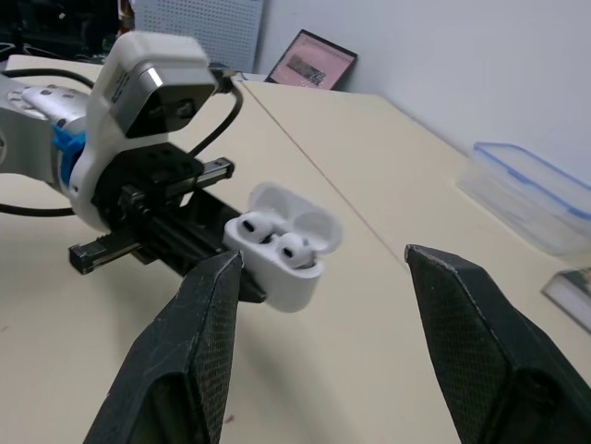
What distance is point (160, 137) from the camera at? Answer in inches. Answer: 8.1 inches
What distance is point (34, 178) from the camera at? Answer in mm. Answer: 227 millimeters
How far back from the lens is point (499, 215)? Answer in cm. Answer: 56.6 centimeters
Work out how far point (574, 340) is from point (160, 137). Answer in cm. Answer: 45.1 centimeters
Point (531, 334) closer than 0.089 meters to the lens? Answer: yes
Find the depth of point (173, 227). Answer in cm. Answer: 18.4 centimeters
